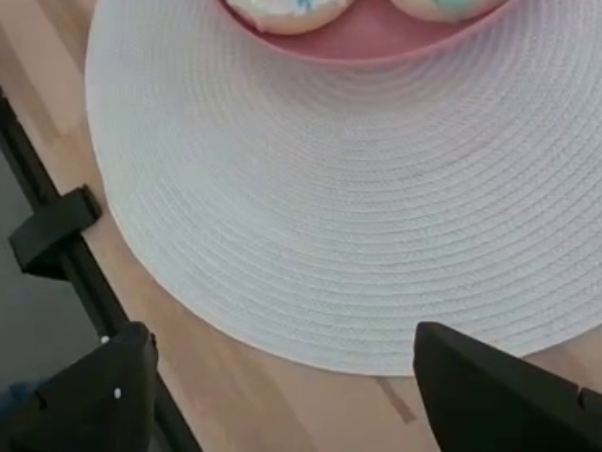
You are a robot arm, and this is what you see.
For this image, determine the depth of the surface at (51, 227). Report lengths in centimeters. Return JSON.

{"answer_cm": 31.3}

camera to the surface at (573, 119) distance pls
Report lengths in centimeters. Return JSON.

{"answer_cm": 27.4}

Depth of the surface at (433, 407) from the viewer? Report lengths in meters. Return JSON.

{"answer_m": 0.100}

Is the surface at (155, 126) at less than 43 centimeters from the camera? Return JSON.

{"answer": true}

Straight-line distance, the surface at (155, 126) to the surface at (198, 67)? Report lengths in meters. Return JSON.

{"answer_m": 0.044}

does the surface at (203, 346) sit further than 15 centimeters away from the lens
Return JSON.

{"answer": true}

